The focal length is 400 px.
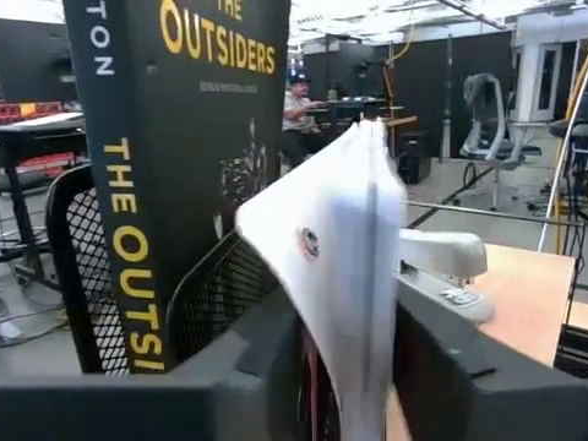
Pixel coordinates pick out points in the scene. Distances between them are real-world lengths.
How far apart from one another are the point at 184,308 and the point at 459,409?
3.02 inches

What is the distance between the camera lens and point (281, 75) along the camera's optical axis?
0.207 meters

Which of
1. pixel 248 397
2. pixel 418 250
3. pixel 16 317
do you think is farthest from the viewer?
pixel 16 317

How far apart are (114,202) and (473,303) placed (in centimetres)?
24.9

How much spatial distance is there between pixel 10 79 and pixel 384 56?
2.929 m

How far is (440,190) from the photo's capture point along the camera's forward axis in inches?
147.28

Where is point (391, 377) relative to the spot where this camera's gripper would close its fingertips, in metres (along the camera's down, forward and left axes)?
(0.013, -0.026, -0.008)

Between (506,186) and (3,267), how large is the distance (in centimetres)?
411.3

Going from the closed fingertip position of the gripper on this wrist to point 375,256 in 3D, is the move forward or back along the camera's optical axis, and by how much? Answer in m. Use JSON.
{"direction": "back", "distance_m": 0.031}

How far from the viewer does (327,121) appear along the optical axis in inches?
148.02

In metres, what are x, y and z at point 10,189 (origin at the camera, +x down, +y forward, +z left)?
(-0.166, 2.129, 1.504)

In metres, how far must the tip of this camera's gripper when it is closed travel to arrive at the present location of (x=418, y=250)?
0.199

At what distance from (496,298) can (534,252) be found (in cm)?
10.7

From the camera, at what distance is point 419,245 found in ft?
0.952

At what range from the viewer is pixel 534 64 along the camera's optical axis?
343.6 cm

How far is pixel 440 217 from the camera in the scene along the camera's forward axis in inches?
126.56

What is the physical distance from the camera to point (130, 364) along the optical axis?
0.361 ft

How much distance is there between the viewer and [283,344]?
70mm

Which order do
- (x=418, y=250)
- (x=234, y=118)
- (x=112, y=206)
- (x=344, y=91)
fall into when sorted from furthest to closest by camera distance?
(x=344, y=91) > (x=418, y=250) > (x=234, y=118) > (x=112, y=206)

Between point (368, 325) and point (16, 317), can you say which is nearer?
point (368, 325)

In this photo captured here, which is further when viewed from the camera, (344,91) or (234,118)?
(344,91)

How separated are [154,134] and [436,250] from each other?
228mm

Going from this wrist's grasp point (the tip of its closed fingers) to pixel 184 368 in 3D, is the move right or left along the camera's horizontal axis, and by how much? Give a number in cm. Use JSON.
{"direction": "left", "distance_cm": 3.0}

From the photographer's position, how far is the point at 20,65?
6.709 feet

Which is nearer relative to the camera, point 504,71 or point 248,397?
point 248,397

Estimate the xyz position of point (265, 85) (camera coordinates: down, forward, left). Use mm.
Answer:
(-62, 183, 13)

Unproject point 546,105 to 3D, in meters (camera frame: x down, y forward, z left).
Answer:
(-1.034, 3.496, -2.281)
